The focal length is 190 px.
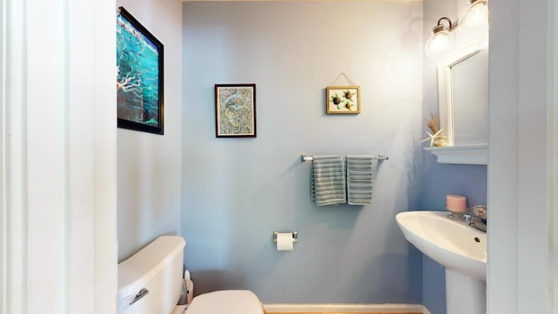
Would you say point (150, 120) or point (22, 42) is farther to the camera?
point (150, 120)

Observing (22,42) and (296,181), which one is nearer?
(22,42)

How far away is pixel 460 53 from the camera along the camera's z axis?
1.14 metres

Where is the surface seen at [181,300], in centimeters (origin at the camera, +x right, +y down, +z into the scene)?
(-65, 96, 128)

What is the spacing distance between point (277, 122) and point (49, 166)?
1280 mm

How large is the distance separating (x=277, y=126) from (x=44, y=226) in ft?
4.29

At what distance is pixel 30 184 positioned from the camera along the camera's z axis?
0.29m

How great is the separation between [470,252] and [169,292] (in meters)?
1.57

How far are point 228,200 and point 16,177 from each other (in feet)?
4.22

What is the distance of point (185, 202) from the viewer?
151 cm

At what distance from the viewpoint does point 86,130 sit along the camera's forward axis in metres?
0.37

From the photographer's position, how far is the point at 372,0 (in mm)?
1453

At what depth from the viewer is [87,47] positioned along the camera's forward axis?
1.23ft

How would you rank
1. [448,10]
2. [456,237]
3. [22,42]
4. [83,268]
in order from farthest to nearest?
[448,10] → [456,237] → [83,268] → [22,42]

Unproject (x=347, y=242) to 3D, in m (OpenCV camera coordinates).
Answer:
(0.55, 0.68, 1.50)

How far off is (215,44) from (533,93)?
1.69 meters

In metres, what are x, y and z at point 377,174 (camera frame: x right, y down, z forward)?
(0.79, 0.14, 1.50)

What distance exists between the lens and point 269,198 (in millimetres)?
1520

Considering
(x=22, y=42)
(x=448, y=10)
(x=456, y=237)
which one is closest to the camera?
(x=22, y=42)

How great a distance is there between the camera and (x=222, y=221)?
1523mm

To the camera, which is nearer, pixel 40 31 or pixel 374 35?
pixel 40 31

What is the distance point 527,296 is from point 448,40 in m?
1.50

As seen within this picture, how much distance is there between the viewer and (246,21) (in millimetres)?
1488
